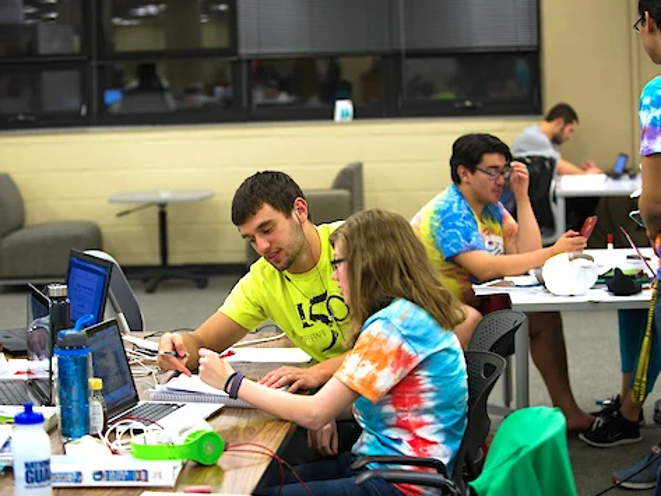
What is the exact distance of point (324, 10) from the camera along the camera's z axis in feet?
30.9

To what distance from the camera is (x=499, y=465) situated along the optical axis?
6.51 ft

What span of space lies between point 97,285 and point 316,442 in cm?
73

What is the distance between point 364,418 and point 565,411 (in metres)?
2.28

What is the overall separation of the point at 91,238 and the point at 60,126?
1073 millimetres

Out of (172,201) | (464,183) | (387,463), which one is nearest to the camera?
(387,463)

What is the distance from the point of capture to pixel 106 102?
9.65 metres

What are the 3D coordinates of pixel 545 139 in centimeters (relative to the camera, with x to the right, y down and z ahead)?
(151, -76, 866)

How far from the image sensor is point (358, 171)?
29.4 feet

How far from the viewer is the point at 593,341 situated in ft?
22.4

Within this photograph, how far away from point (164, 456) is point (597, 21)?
7.46 metres

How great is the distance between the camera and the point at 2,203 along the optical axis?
884cm

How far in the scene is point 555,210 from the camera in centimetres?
797

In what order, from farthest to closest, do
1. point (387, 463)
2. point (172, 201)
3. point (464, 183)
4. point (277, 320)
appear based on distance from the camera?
point (172, 201) → point (464, 183) → point (277, 320) → point (387, 463)

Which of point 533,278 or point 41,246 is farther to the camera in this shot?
point 41,246

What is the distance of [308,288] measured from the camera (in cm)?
340

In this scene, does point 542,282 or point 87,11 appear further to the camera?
point 87,11

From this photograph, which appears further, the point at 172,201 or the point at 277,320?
the point at 172,201

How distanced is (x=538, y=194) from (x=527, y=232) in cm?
292

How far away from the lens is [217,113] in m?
9.61

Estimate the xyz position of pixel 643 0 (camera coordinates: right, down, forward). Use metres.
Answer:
(0.80, -0.63, 3.16)

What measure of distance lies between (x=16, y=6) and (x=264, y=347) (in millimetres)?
6617

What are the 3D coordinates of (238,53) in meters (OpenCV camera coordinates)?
(-0.71, -1.50, 9.50)
